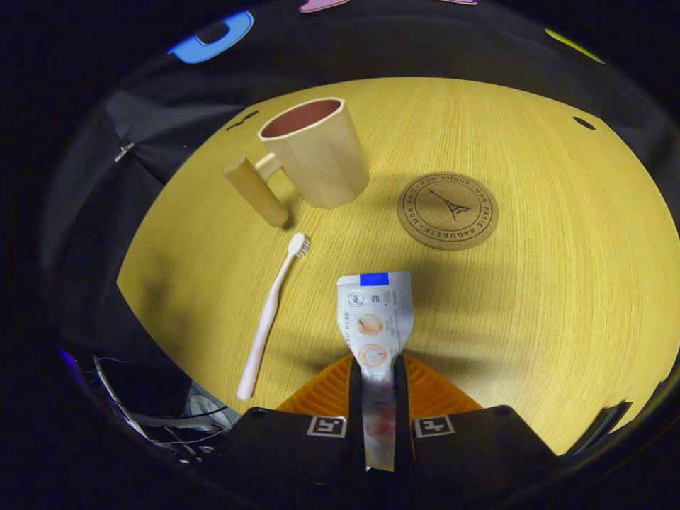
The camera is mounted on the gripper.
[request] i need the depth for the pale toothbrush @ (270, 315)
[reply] 19.6 centimetres
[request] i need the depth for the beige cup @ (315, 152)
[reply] 16.6 centimetres
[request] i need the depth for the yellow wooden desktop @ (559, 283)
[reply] 12.1 centimetres
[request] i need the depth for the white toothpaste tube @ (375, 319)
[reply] 12.7 centimetres
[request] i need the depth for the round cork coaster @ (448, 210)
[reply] 18.6 centimetres
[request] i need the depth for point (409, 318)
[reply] 12.4 centimetres
